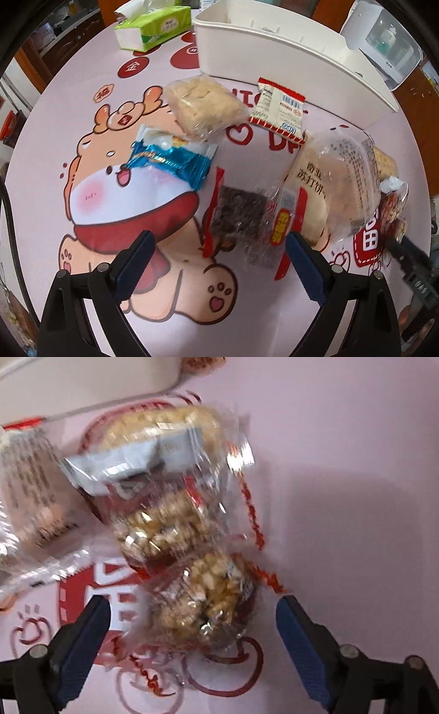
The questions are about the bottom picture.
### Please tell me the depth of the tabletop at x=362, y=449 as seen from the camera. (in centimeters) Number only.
16.9

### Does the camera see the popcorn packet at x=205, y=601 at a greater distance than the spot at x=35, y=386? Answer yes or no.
no

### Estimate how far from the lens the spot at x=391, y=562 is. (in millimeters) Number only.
137

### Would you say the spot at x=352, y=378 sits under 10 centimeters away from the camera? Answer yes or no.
no

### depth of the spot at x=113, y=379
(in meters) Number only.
0.180

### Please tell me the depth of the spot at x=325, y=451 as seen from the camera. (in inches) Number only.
6.7

